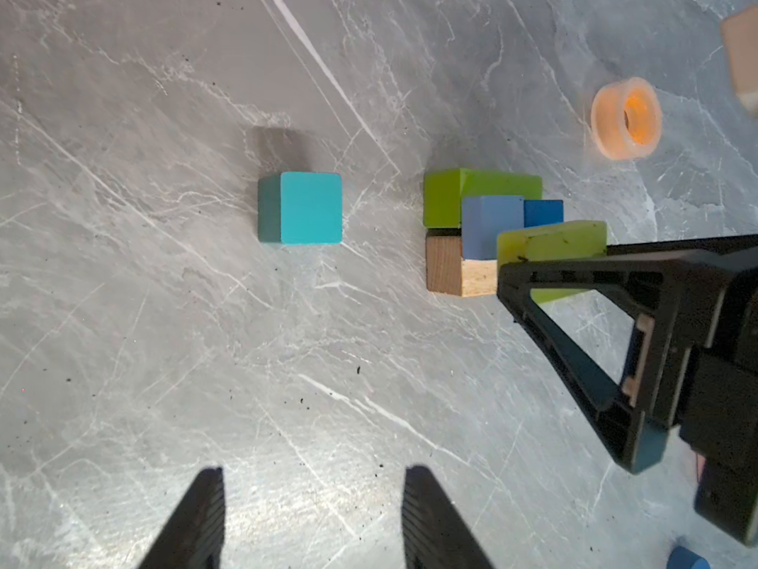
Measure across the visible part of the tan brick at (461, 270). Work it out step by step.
Real size ≈ 2.8 cm
Edges: (461, 239), (461, 296)
Apparent size = 296 − 239 = 57 px
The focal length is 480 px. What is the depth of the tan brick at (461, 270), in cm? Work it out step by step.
Distance from the camera = focal length × real size / apparent size = 480 × 2.8 / 57 = 23.6 cm
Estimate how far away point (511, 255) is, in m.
0.211
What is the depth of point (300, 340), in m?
0.238
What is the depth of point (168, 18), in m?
0.214
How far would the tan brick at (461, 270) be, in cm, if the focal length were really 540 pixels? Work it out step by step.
Distance from the camera = focal length × real size / apparent size = 540 × 2.8 / 57 = 26.5 cm
